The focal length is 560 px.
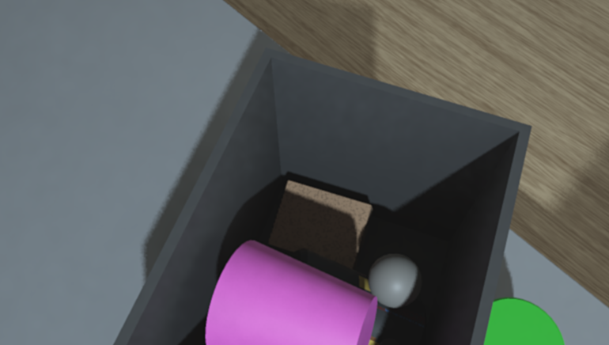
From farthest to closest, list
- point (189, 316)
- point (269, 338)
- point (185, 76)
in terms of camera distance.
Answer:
1. point (185, 76)
2. point (189, 316)
3. point (269, 338)

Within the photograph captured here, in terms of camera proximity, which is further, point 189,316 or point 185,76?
point 185,76

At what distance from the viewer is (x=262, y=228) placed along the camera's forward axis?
0.58 metres

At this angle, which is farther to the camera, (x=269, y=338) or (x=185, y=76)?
(x=185, y=76)

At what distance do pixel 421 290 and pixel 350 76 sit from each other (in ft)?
0.83

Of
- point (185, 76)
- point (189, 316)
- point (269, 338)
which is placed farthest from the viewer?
point (185, 76)

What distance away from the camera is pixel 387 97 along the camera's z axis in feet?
1.35

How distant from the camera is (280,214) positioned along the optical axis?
54.2cm

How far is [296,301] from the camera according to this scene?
36.7cm

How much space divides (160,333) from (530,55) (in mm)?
1384

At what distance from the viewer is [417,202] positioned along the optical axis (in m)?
0.53

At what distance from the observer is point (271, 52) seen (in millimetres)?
422

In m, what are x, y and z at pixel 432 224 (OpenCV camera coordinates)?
(0.127, 0.052, 0.561)

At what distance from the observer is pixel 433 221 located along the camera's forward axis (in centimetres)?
55.6

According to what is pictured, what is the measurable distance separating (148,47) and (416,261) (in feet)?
1.37

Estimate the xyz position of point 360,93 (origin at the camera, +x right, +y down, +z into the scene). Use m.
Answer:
(0.041, -0.058, 0.419)

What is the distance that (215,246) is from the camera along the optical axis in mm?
436

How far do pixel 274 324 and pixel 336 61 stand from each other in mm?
1196

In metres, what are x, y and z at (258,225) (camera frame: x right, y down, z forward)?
(-0.046, 0.052, 0.558)

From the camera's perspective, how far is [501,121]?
39.3cm

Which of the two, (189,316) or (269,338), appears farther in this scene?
(189,316)

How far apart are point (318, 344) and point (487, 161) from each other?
0.633 feet

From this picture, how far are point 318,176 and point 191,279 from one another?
19.8 cm
